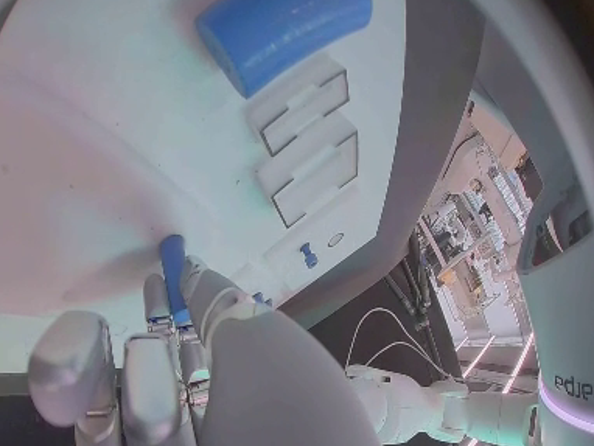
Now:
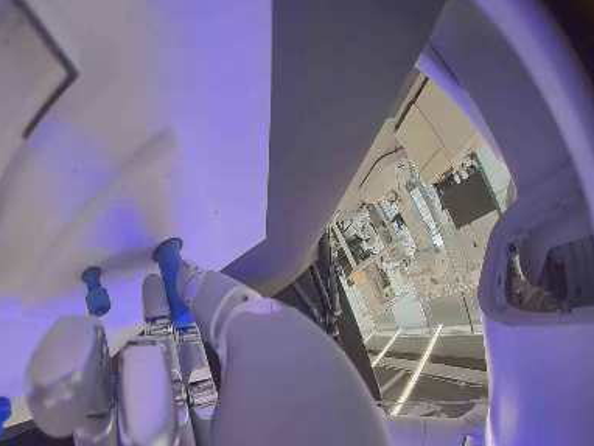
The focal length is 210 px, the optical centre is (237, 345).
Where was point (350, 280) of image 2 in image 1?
[440, 280]
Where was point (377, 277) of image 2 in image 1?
[467, 275]
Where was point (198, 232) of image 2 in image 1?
[346, 229]
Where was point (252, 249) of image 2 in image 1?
[366, 242]
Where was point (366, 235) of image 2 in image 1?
[454, 229]
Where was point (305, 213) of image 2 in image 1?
[400, 216]
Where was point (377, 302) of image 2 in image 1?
[468, 304]
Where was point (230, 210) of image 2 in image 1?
[362, 217]
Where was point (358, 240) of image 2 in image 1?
[446, 235]
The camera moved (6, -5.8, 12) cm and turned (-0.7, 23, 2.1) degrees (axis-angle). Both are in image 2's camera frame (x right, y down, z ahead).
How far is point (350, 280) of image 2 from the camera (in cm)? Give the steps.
Match in image 1: (440, 280)
Lens distortion: too large to triangulate
Depth by eye ~ 295.7 cm
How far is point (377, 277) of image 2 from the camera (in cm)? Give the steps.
Match in image 1: (467, 275)
Lens distortion: too large to triangulate
Depth by eye ~ 295.0 cm
